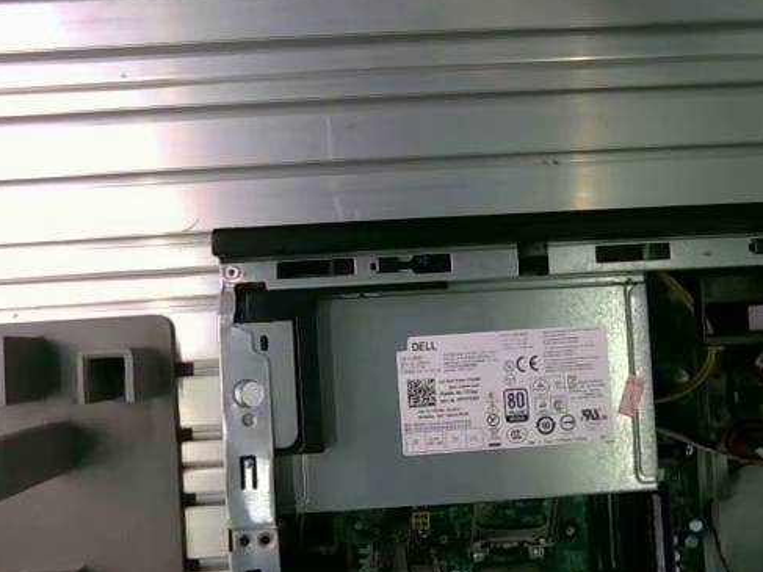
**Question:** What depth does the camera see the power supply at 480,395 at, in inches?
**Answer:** 8.8 inches

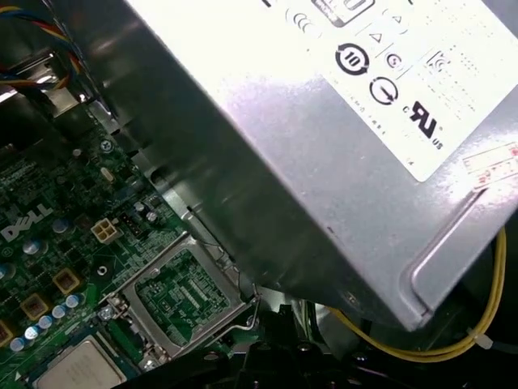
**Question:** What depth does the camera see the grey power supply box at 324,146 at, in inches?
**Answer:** 2.1 inches

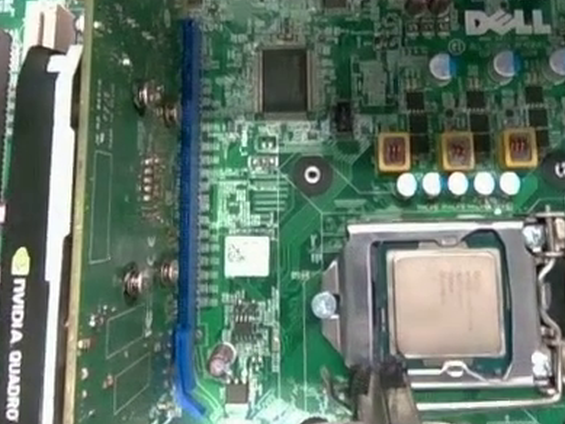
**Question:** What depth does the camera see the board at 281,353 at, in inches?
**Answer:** 6.5 inches

